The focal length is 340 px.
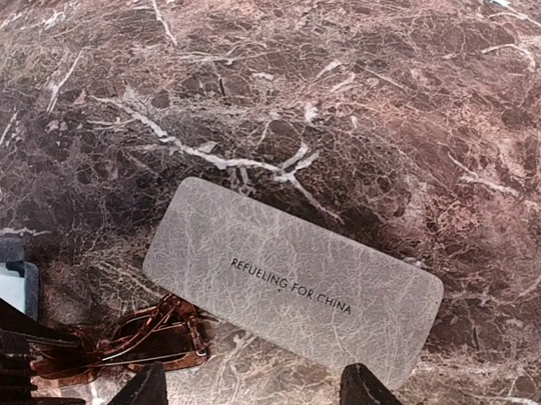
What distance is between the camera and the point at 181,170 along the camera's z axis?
232 millimetres

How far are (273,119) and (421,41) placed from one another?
0.138m

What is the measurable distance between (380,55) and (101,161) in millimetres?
229

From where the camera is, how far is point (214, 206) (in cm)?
18.6

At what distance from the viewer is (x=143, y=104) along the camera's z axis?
0.251 metres

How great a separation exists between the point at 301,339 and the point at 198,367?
7.8 cm

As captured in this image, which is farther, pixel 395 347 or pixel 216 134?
pixel 216 134

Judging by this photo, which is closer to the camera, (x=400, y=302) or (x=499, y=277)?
(x=400, y=302)

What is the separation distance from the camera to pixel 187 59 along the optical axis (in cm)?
25.6

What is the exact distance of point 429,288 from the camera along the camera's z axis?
0.532 feet

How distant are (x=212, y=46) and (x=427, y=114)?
0.173 metres

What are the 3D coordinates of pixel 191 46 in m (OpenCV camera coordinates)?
(-0.064, -0.129, 0.259)

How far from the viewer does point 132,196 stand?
23.2cm

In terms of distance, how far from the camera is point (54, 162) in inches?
9.84

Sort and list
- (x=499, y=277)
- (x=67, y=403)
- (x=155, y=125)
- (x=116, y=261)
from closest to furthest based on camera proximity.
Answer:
1. (x=67, y=403)
2. (x=499, y=277)
3. (x=116, y=261)
4. (x=155, y=125)

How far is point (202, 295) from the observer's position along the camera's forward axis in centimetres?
17.5

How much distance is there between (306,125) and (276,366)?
0.518 ft

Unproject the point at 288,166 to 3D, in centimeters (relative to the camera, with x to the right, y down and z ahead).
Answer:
(1.1, -2.4, 22.4)

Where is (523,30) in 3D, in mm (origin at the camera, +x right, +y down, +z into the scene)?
(234, -158, 230)

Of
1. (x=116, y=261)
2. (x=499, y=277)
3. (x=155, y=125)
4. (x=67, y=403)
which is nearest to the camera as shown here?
(x=67, y=403)

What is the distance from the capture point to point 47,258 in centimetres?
23.0

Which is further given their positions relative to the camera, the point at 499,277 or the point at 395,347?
the point at 499,277

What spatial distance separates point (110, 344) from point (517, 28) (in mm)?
424
